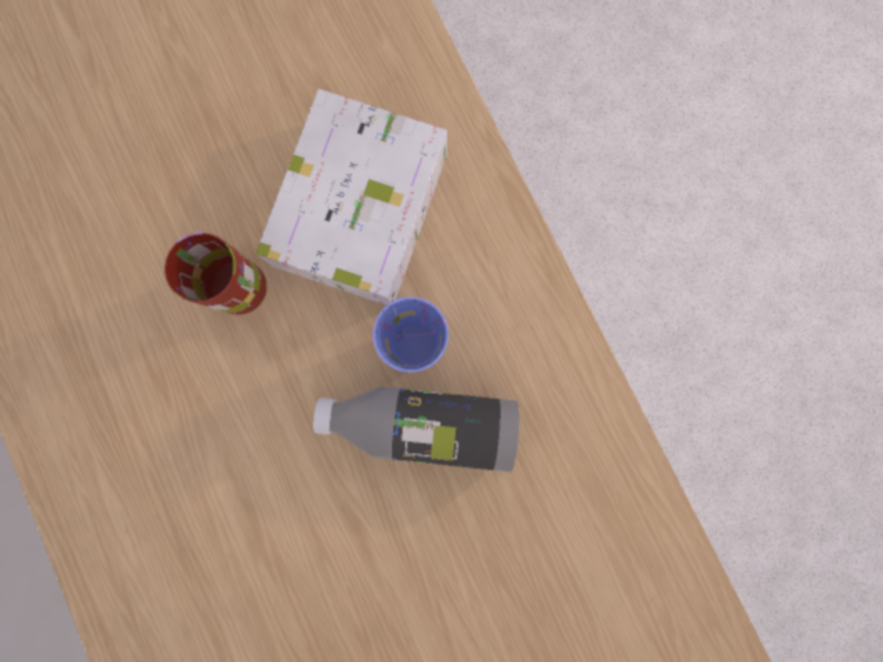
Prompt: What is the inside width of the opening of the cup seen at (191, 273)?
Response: ~5.3 centimeters

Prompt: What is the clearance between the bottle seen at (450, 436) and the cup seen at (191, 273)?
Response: ~10.4 centimeters

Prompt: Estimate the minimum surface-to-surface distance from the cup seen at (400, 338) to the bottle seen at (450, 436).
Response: ~1.9 centimeters

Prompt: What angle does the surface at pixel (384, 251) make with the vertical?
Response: ~90°

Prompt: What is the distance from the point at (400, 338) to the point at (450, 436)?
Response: ~10.7 centimeters

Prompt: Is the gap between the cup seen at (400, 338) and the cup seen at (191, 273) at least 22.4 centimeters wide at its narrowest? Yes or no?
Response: No

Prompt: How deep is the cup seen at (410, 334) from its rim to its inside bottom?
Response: ~8.2 centimeters

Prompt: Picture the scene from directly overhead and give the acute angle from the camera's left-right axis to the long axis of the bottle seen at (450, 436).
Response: ~6°

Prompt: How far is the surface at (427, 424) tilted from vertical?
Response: ~82°

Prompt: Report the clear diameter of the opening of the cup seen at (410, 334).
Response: ~5.4 centimeters

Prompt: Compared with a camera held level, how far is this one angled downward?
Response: ~84°

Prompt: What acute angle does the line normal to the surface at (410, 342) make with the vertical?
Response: ~0°

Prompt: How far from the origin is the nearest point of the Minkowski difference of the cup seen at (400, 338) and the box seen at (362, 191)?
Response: ~1.6 centimeters

